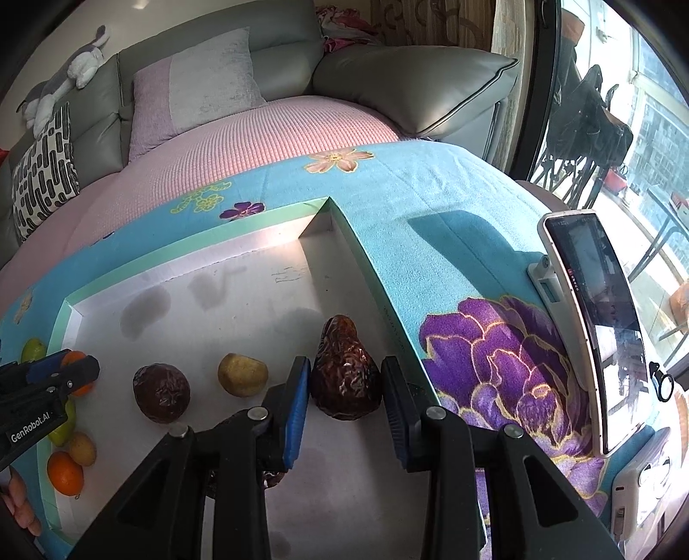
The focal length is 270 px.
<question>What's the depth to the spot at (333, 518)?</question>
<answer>9.3 cm.</answer>
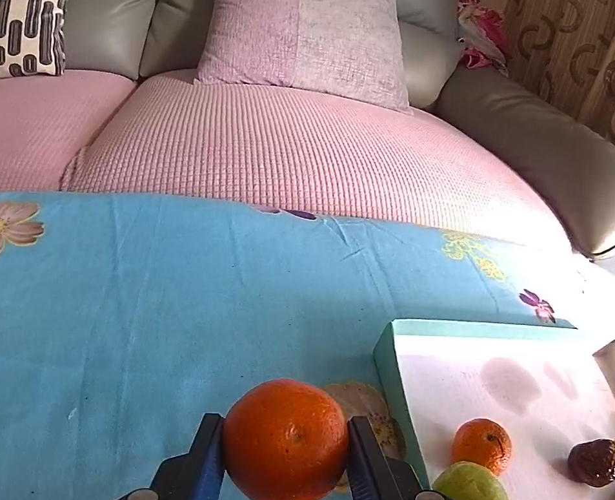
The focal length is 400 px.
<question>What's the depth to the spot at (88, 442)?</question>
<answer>15.3 cm.</answer>
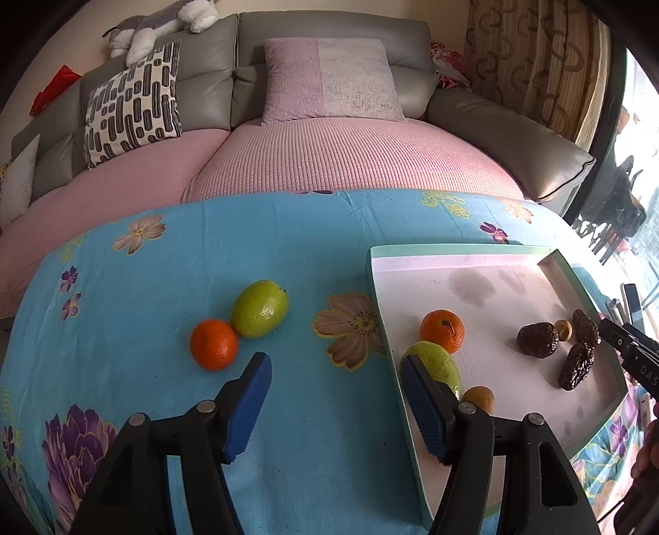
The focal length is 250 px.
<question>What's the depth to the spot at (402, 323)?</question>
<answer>20.7 cm.</answer>
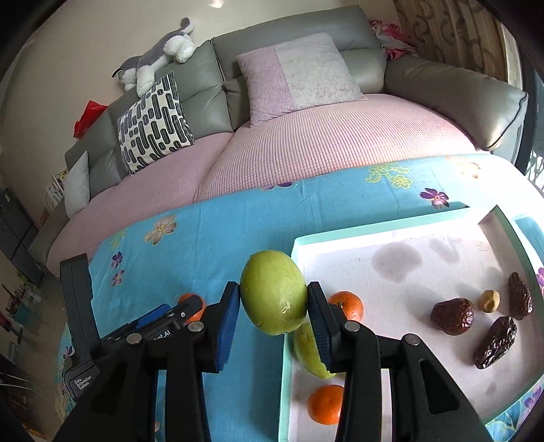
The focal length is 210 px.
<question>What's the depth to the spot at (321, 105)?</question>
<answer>58.1 cm.</answer>
